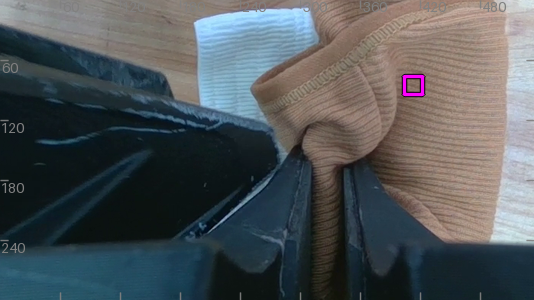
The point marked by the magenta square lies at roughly 124 millimeters from the camera.
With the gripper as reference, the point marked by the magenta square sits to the right.
